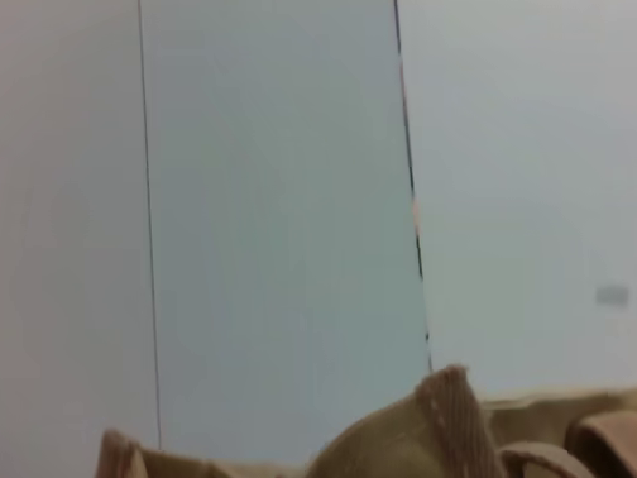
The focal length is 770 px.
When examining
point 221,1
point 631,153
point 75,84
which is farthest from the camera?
point 631,153

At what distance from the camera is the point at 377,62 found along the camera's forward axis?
975mm

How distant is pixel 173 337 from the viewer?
2.064 ft

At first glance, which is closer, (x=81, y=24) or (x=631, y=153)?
(x=81, y=24)

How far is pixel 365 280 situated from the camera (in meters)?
0.875

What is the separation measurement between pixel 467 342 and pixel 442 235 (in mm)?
133

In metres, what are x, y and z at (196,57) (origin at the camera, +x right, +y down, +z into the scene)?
(-0.112, -0.167, 0.702)

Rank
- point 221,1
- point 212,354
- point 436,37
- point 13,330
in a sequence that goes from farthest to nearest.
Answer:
point 436,37 > point 221,1 > point 212,354 > point 13,330

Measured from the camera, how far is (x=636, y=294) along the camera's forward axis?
0.838 metres

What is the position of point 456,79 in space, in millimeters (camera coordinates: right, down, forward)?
(172, -200, 973)

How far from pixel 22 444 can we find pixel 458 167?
0.625m

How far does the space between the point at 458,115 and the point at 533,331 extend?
279 millimetres

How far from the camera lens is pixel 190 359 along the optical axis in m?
0.640

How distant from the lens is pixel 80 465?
1.784ft

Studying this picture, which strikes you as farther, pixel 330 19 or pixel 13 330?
pixel 330 19

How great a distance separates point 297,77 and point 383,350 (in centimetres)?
31.9

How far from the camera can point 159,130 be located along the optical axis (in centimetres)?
65.2

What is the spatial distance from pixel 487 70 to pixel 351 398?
0.432 m

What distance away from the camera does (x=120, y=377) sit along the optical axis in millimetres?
581

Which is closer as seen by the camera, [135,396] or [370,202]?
[135,396]

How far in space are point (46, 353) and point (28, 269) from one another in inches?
2.37

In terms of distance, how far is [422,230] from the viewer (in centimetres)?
97.8

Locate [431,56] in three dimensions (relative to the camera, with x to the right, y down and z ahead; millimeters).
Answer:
(144, -234, 994)
